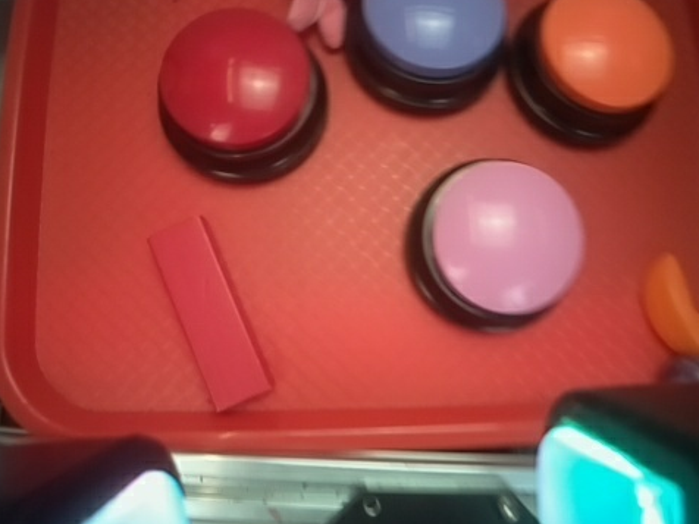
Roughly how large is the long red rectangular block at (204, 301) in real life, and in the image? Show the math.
Real span ≈ 9.6 cm
Endpoints: (174, 225), (244, 400)
Span in the image = √((244 − 174)² + (400 − 225)²) = 188 px
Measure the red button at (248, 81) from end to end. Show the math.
Real span ≈ 7.7 cm
Endpoints: (159, 81), (313, 81)
Span in the image = 313 − 159 = 154 px
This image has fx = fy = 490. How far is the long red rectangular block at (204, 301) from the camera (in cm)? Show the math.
Distance from the camera = focal length × real span ÷ span in the image = 490 × 9.6 ÷ 188 = 25.0 cm
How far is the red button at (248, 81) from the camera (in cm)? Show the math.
Distance from the camera = focal length × real span ÷ span in the image = 490 × 7.7 ÷ 154 = 24.5 cm
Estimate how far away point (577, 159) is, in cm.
27.4
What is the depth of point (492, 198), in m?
0.237
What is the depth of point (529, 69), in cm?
25.9
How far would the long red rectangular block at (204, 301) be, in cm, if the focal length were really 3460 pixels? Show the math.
Distance from the camera = focal length × real span ÷ span in the image = 3460 × 9.6 ÷ 188 = 176.7 cm
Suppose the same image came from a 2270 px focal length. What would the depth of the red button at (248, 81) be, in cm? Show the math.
Distance from the camera = focal length × real span ÷ span in the image = 2270 × 7.7 ÷ 154 = 113.5 cm
